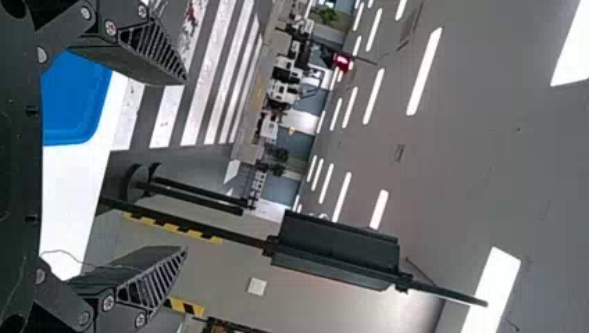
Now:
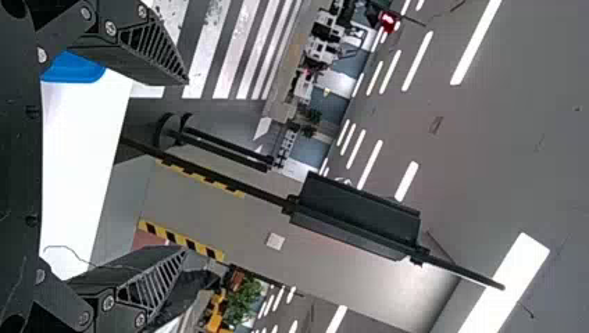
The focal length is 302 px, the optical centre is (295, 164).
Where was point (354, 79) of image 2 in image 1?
[317, 117]
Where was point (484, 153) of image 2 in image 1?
[446, 175]
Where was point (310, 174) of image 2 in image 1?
[287, 212]
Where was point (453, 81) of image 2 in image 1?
[408, 112]
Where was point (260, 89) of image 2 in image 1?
[227, 133]
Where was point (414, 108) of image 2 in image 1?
[377, 139]
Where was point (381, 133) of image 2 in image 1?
[348, 166]
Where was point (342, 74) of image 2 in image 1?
[305, 112]
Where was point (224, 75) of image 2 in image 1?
[191, 122]
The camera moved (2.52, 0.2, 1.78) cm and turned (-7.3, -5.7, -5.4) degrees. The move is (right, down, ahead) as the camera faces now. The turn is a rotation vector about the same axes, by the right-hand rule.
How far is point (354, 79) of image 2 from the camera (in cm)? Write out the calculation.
Match in image 1: (317, 117)
Lens distortion: small
With the camera's turn undone = (317, 117) rotated by (7.3, 5.7, 5.4) degrees = (355, 80)
Parallax in x = 355 − 354 = 1 px, too small to triangulate
Depth by eye ≈ 1048.7 cm
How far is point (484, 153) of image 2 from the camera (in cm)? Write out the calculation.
Match in image 1: (446, 175)
Lens distortion: small
With the camera's turn undone = (446, 175) rotated by (7.3, 5.7, 5.4) degrees = (486, 152)
Parallax in x = 486 − 484 = 2 px, too small to triangulate
Depth by eye ≈ 277.6 cm
